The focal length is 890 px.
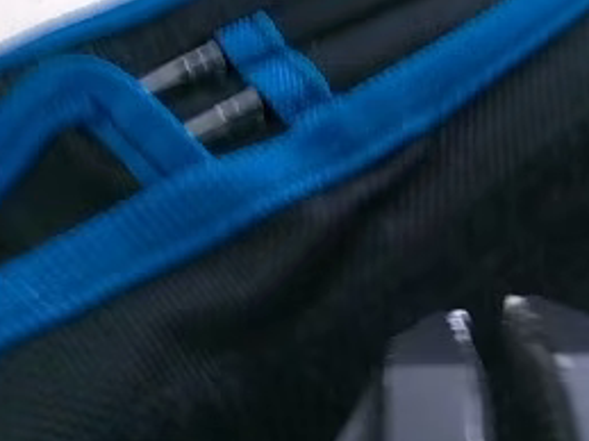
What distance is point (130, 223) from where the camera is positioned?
134 millimetres

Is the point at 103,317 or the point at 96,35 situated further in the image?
the point at 96,35

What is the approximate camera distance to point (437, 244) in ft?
0.403

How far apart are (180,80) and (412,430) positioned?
121mm

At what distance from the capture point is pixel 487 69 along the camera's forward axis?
5.55 inches

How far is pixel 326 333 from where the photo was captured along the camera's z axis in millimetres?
118

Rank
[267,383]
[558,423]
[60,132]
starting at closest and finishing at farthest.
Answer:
[558,423] → [267,383] → [60,132]

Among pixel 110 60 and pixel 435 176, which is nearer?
pixel 435 176

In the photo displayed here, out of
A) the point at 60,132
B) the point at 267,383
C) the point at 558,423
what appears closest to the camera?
the point at 558,423

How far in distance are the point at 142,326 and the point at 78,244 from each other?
0.021m

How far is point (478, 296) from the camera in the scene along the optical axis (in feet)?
0.390

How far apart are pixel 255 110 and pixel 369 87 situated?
0.029 m

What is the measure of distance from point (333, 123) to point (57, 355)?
0.054 meters

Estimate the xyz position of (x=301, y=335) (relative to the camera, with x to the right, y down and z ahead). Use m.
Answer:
(0.001, 0.015, 0.118)

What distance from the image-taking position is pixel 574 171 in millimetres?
127

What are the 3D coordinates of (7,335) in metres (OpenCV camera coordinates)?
(-0.038, 0.016, 0.125)

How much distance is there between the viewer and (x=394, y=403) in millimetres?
71

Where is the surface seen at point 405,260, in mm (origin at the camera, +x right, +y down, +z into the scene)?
(16, 6, 122)

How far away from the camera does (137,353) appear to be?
0.117 metres

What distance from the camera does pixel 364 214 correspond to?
12.8 cm

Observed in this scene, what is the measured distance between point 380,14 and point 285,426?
0.332 ft

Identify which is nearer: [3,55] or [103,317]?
[103,317]

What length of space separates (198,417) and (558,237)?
5.5 centimetres
